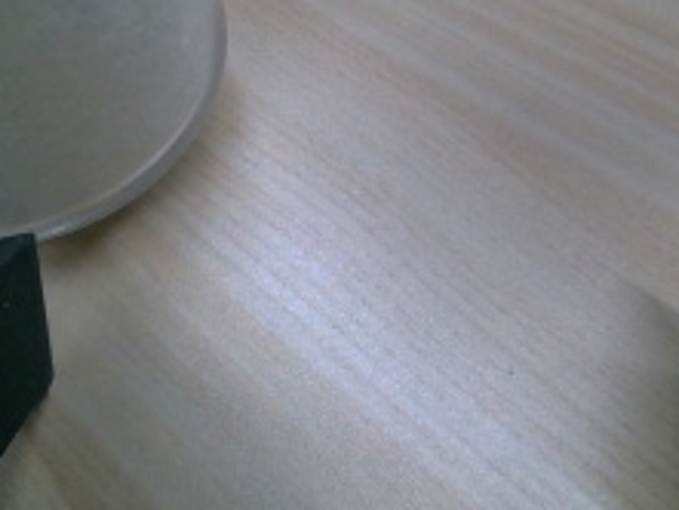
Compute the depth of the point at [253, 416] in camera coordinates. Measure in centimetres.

about 11.3 centimetres

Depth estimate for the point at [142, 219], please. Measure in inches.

about 5.0 inches

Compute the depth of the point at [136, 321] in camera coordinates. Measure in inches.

about 4.7 inches

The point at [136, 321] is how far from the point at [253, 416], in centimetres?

about 2.7 centimetres

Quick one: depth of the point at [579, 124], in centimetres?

about 14.1 centimetres

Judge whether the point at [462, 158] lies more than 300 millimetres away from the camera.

no

